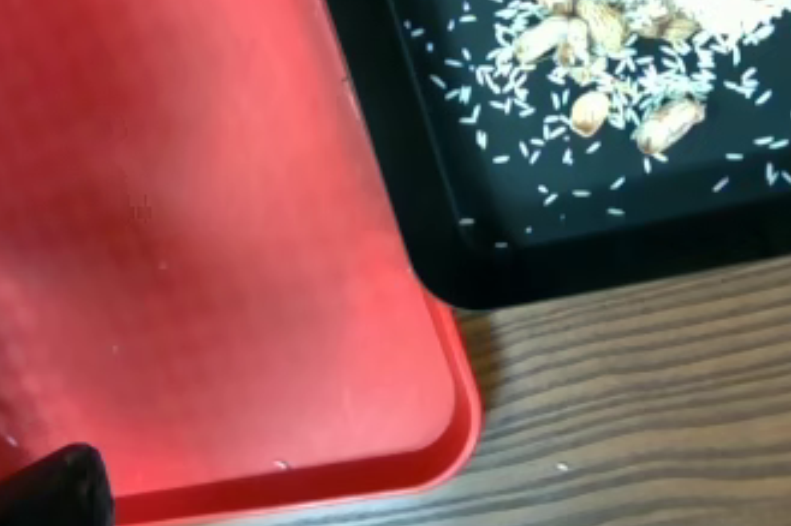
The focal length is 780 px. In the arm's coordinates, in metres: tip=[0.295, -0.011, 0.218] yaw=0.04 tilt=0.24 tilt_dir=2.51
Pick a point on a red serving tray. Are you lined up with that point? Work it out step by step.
Red serving tray: at (22, 6)
Spot straight below the gripper: (593, 134)
Offset right in the picture: about -0.256 m
Offset up in the picture: about 0.045 m
Picture right, in the arm's axes = (cos(yaw), sin(yaw)) = (cos(0.04), sin(0.04)) = (0.999, 0.040)
Picture up, in the arm's axes = (-sin(yaw), cos(yaw)) = (-0.040, 0.999)
Move = offset right * picture right + offset up * picture up = -0.256 * (0.999, 0.040) + 0.045 * (-0.040, 0.999) = (-0.258, 0.035) m
New position = tip + move = (0.295, -0.011) + (-0.258, 0.035) = (0.037, 0.024) m
Length of the move = sqrt((-0.258)^2 + 0.035^2) = 0.260 m
Lined up (within 0.02 m)? 0.260 >= 0.02, so no
